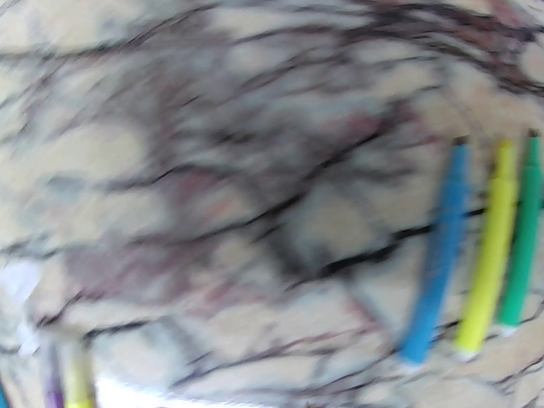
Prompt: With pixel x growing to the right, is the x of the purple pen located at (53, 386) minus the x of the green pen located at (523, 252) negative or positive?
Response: negative

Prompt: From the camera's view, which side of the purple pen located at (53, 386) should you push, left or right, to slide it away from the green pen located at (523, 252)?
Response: right

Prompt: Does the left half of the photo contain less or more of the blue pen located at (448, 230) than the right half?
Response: less

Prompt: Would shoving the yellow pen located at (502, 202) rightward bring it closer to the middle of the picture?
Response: no

